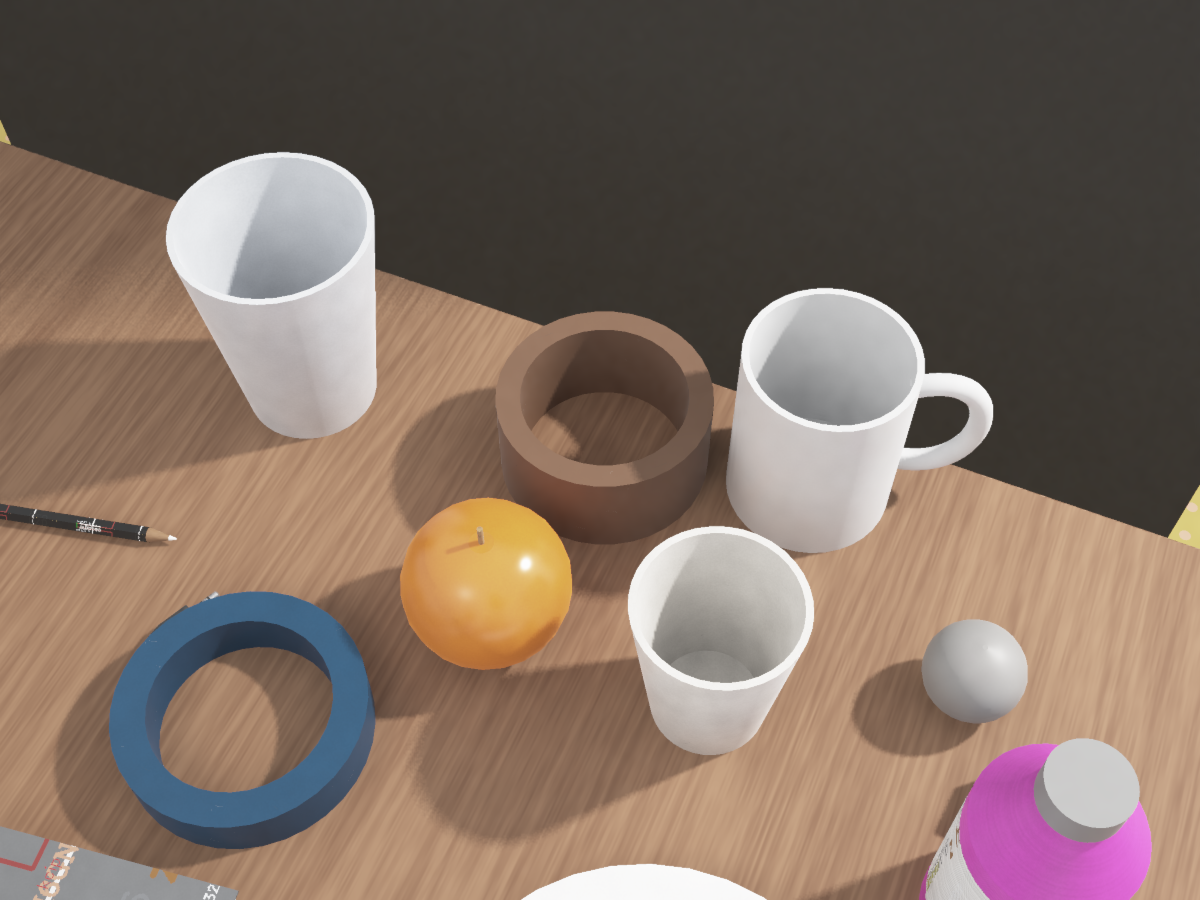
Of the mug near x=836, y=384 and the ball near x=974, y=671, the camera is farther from the mug.
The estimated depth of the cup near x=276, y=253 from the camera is 69.5 centimetres.
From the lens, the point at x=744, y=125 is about 93.0 centimetres away.
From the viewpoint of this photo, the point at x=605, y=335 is 68.8 centimetres away.
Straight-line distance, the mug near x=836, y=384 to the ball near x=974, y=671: 15.5 centimetres.
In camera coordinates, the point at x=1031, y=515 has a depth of 68.3 centimetres.
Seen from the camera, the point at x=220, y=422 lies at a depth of 71.4 centimetres.
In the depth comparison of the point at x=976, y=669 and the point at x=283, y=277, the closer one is the point at x=976, y=669.
